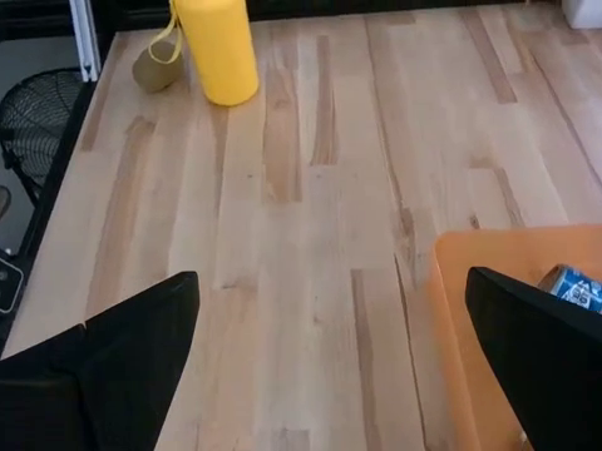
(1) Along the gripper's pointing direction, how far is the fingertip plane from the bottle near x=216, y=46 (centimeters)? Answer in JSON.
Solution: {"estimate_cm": 39}
